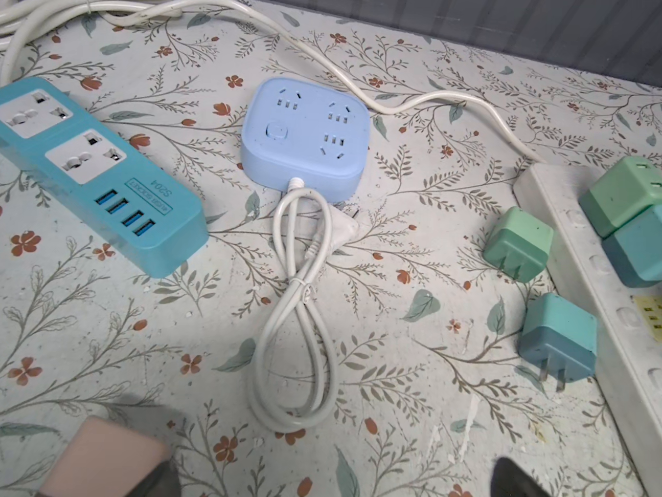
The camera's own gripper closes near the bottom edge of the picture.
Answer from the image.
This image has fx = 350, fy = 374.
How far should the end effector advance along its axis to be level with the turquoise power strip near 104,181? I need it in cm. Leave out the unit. 15.6
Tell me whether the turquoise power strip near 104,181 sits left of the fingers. yes
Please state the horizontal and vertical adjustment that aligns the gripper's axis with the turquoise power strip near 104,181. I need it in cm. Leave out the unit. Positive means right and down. (-13.9, -4.5)
